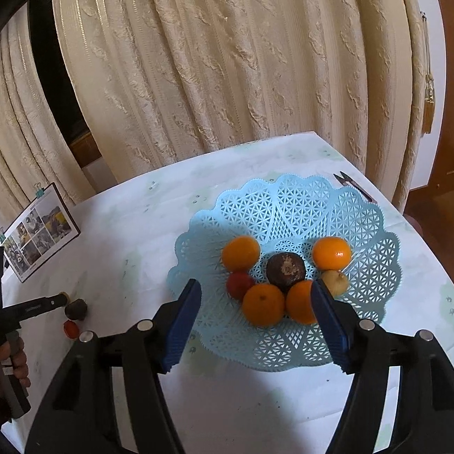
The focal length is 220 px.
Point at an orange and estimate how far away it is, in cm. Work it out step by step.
Location: (263, 305)
Endpoints: (241, 305), (285, 305)
Apparent size = 285 - 241 = 44 px
Real size ≈ 3.8 cm
Depth = focal length * real size / apparent size = 220 * 3.8 / 44 = 19.0 cm
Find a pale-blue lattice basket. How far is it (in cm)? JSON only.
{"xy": [326, 210], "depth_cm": 24.4}
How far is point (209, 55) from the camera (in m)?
0.48
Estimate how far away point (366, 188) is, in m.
0.30
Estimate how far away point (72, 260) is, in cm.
32.3
